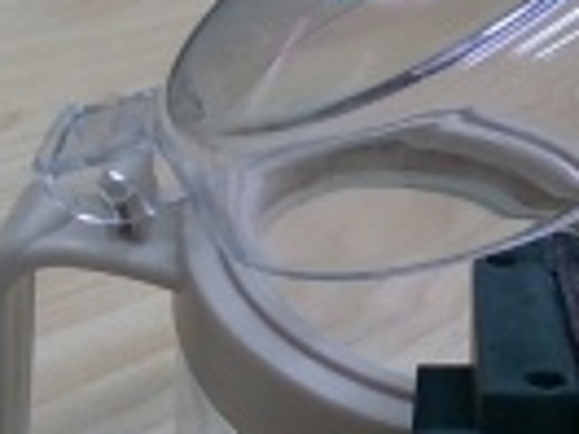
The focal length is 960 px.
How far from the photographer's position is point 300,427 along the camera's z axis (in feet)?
0.32

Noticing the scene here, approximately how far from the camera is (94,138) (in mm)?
130

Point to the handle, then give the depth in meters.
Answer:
[15, 326], 0.153 meters

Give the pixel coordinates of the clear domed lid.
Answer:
[493,24]

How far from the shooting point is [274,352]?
9.7cm

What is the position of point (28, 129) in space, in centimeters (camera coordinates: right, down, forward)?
(-7.8, -2.7, 31.4)

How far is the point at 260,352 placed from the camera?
0.10 meters

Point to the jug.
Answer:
(405, 265)

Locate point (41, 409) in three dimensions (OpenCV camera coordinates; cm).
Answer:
(-5.5, 4.4, 22.6)

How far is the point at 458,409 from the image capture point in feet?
0.28

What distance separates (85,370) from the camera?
23.7cm

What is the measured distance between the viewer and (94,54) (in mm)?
355

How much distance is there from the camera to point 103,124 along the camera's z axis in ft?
0.42
